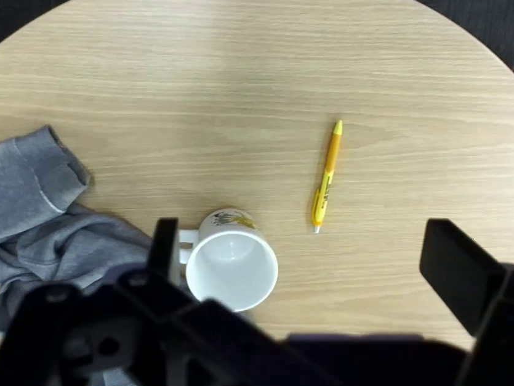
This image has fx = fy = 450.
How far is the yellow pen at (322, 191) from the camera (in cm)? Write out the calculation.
Physical size ≈ 13.5 cm
Endpoints: (314, 231), (338, 120)
Size in the image = √((338 - 314)² + (231 - 120)²) = 114 px
Distance from the camera = focal length · physical size / size in the image = 450 · 13.5 / 114 = 53.3 cm
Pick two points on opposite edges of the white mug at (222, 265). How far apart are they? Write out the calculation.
Physical size ≈ 9.4 cm
Endpoints: (188, 285), (265, 241)
Size in the image = √((265 - 188)² + (285 - 241)²) = 89 px
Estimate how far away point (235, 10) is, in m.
0.469
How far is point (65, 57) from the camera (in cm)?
48.2
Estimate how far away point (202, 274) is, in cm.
49.6
